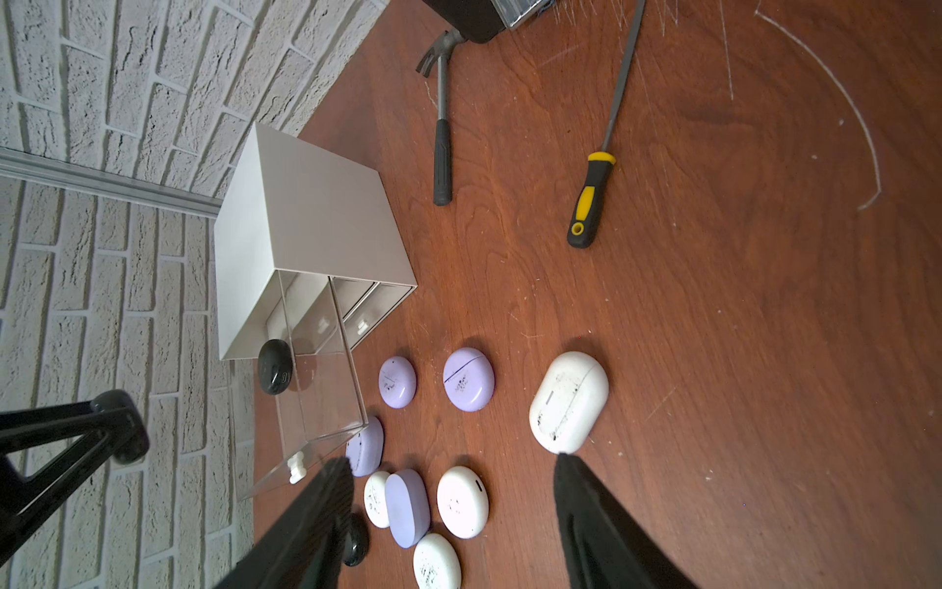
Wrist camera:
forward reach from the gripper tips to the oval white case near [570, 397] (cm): 9.7
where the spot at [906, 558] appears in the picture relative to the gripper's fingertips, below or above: below
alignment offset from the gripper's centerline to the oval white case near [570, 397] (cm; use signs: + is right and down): 7.3, 6.4
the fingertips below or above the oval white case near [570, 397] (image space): below
